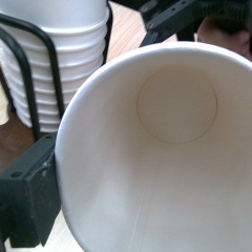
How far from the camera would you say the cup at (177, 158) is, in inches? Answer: 5.3
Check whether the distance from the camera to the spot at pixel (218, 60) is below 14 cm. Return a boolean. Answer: true
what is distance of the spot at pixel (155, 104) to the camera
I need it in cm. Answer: 13.3
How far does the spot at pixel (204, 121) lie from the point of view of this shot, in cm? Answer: 13.3
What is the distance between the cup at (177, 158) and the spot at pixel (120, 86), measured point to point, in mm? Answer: 67
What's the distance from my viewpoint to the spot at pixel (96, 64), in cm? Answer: 21.3
